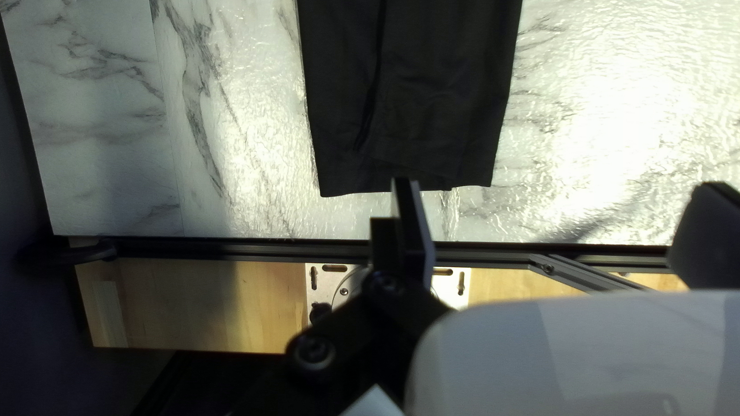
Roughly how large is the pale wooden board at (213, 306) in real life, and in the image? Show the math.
Real size ~ 28.1 cm
Endpoints: (84, 302), (305, 309)
Size in the image = sqrt((305 - 84)**2 + (309 - 302)**2) = 221 px
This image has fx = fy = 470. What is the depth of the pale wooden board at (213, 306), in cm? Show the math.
Depth = focal length * real size / size in the image = 470 * 28.1 / 221 = 59.8 cm
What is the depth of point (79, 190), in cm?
52.6
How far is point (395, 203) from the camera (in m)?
0.13
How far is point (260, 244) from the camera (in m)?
0.53
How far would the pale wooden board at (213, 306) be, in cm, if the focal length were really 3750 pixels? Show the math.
Depth = focal length * real size / size in the image = 3750 * 28.1 / 221 = 476.8 cm
